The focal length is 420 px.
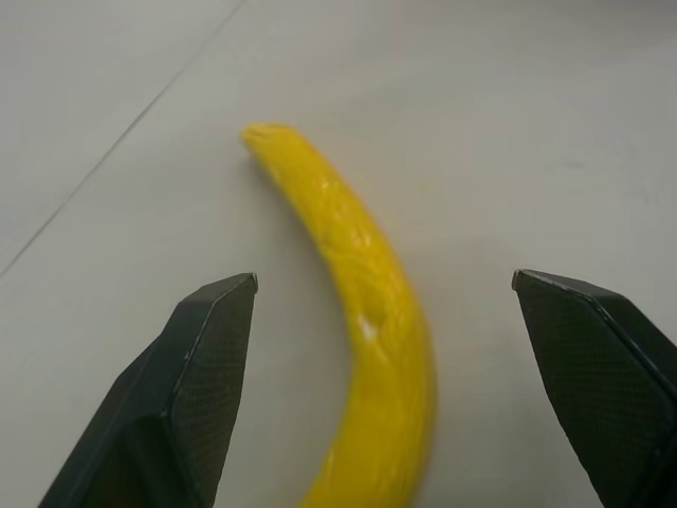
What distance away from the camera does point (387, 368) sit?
0.338 ft

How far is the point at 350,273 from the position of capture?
11.6 centimetres

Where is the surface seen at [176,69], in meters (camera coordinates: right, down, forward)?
(-0.088, -0.101, 0.223)

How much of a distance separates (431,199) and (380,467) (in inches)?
3.54

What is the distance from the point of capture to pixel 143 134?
0.696ft

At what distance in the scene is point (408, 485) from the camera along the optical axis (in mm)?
97

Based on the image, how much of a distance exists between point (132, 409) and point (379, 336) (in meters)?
0.063

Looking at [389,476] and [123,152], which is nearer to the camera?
[389,476]

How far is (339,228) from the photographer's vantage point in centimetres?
12.4

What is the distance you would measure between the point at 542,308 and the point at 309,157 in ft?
0.290

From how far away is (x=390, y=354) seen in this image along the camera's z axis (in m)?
0.104

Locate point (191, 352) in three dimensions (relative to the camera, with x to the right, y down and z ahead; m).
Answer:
(-0.022, 0.015, 0.063)

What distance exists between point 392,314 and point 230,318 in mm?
45

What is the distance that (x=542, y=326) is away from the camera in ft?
0.290

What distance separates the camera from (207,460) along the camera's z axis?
2.63 inches

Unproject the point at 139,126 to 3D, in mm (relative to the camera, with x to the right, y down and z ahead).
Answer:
(-104, -67, 215)

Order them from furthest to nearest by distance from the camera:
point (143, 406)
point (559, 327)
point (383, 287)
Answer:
point (383, 287)
point (559, 327)
point (143, 406)

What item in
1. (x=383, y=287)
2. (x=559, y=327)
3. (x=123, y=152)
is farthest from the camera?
(x=123, y=152)

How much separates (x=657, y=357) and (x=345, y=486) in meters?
0.069

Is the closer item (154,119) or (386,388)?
(386,388)

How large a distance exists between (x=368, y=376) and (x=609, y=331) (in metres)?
0.055

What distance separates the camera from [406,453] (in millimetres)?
97

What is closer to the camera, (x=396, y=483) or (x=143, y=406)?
(x=143, y=406)
